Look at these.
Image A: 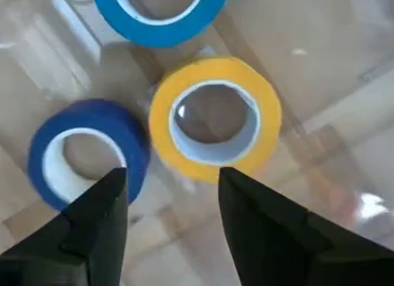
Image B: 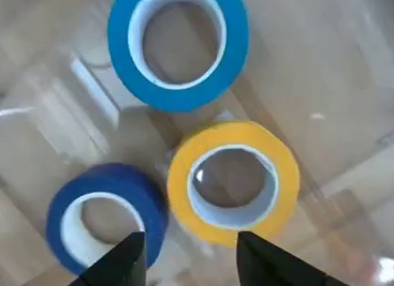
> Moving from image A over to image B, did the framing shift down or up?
up
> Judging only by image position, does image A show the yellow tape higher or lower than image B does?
higher
